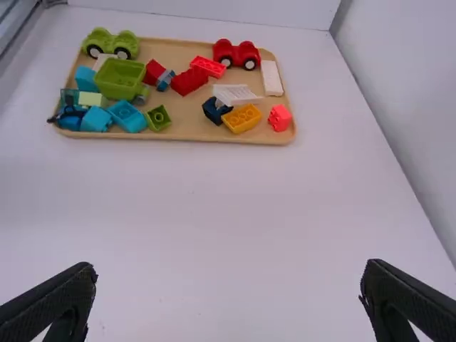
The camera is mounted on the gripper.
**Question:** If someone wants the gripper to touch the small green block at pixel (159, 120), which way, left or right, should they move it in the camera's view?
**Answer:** left

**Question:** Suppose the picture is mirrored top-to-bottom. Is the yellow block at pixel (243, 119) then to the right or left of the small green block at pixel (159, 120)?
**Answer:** right

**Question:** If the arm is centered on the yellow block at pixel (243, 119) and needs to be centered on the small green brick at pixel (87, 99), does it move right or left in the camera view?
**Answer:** left

